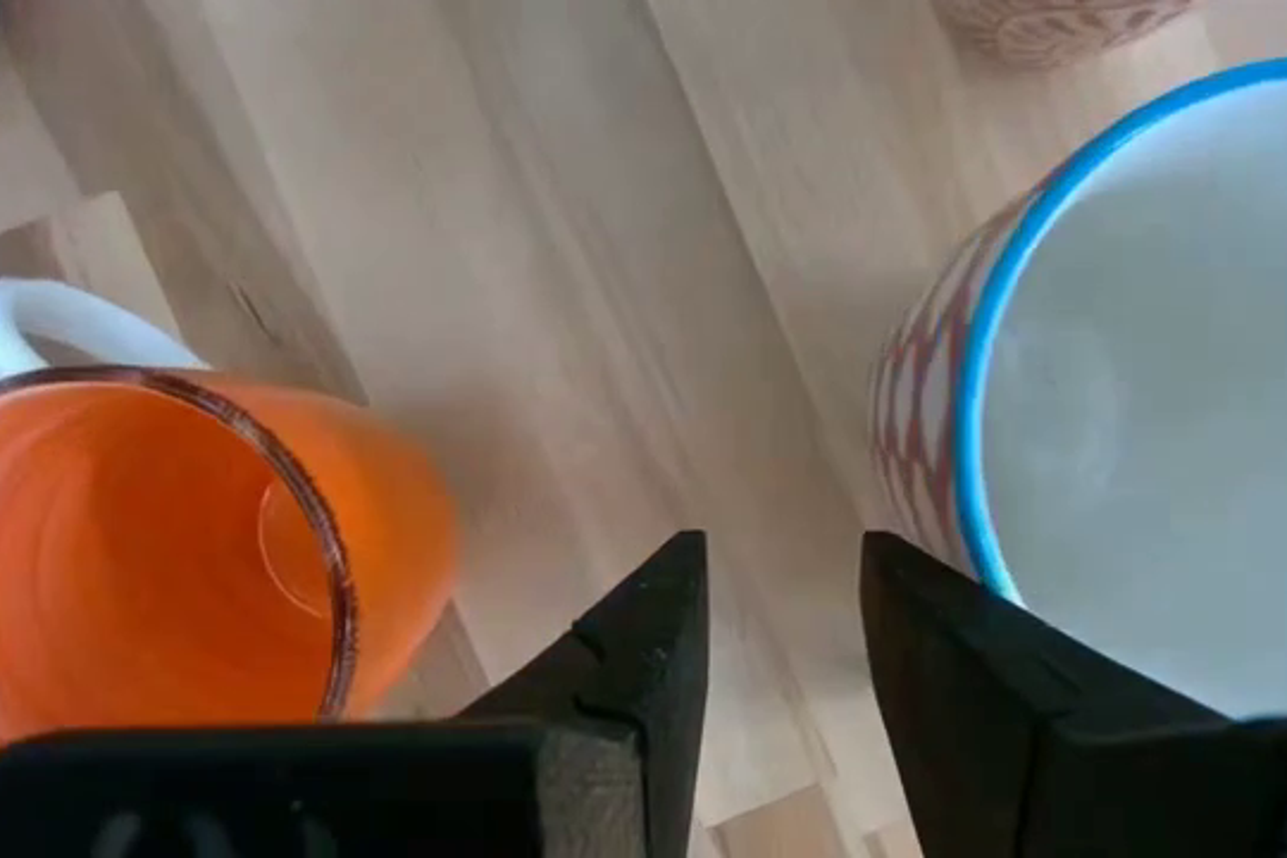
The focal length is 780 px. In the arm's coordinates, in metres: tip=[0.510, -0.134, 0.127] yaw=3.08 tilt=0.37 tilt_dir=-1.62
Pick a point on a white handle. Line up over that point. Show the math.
White handle: at (15, 308)
Where the gripper would land: (766, 500)
Gap right in the picture ≈ -0.152 m
Gap up in the picture ≈ 0.043 m
Picture right, in the arm's axes = (cos(yaw), sin(yaw)) = (cos(3.08), sin(3.08)) = (-0.998, 0.062)
Picture up, in the arm's axes = (-sin(yaw), cos(yaw)) = (-0.062, -0.998)
Move = gap right × picture right + gap up × picture up = -0.152 × (-0.998, 0.062) + 0.043 × (-0.062, -0.998) = (0.149, -0.052) m
Goal = tip + move = (0.510, -0.134) + (0.149, -0.052) = (0.659, -0.186) m
Distance to move = √(0.149² + (-0.052)²) = 0.158 m
Lined up before moving (within 0.02 m)? 0.158 ≥ 0.02, so no
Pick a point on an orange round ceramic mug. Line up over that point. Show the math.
Orange round ceramic mug: at (201, 520)
Where the gripper would land: (766, 500)
Gap right in the picture ≈ -0.149 m
Gap up in the picture ≈ -0.004 m
Picture right, in the arm's axes = (cos(yaw), sin(yaw)) = (cos(3.08), sin(3.08)) = (-0.998, 0.062)
Picture up, in the arm's axes = (-sin(yaw), cos(yaw)) = (-0.062, -0.998)
Move = gap right × picture right + gap up × picture up = -0.149 × (-0.998, 0.062) + (-0.004) × (-0.062, -0.998) = (0.149, -0.005) m
Goal = tip + move = (0.510, -0.134) + (0.149, -0.005) = (0.659, -0.139) m
Distance to move = √(0.149² + (-0.005)²) = 0.149 m
Lined up before moving (within 0.02 m)? 0.149 ≥ 0.02, so no
